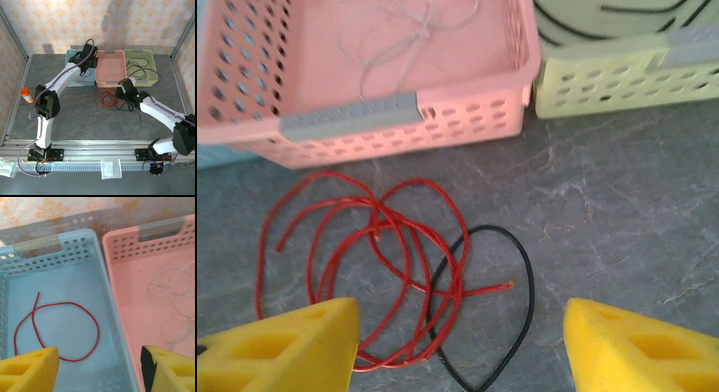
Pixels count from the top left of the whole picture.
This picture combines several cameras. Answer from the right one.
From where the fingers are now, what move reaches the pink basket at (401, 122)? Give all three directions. The move is 3.3 cm to the left, 3.1 cm up and 10.5 cm forward.
